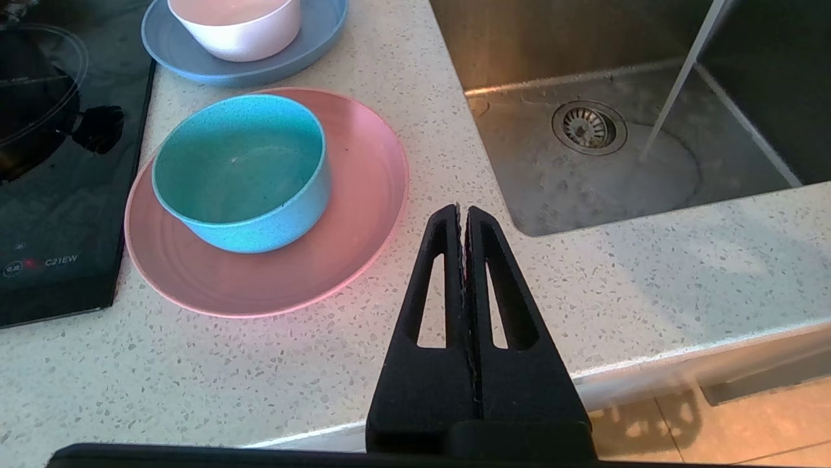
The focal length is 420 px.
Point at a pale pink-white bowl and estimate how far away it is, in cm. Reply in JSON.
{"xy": [243, 30], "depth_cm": 37.0}
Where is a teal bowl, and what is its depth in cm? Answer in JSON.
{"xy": [241, 164], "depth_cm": 33.3}
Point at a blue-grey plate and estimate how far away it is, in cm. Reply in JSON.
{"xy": [171, 46], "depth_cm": 39.9}
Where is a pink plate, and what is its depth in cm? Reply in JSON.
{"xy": [229, 285], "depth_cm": 29.5}
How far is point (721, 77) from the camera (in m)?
0.70
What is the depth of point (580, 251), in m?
0.31
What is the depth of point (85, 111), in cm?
38.1
